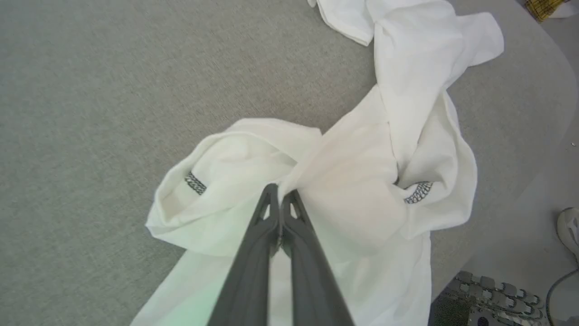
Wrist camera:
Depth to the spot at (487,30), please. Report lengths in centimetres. 23.6 centimetres
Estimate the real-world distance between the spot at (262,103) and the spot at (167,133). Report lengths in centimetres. 7.6 centimetres
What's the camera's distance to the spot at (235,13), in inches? 8.4 inches
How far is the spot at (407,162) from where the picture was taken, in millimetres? 162 millimetres
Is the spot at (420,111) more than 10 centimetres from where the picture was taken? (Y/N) Y
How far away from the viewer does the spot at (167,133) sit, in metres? 0.165 metres
